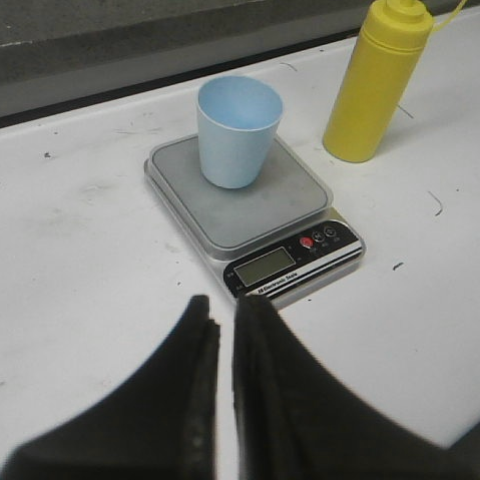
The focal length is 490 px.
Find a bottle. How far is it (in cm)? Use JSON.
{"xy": [397, 28], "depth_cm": 44.5}
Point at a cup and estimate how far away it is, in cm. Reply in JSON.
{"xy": [238, 108], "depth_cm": 45.3}
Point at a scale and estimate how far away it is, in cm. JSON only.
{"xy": [273, 238], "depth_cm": 44.6}
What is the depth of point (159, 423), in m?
0.07
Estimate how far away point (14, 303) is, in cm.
40.3
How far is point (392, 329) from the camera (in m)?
0.43
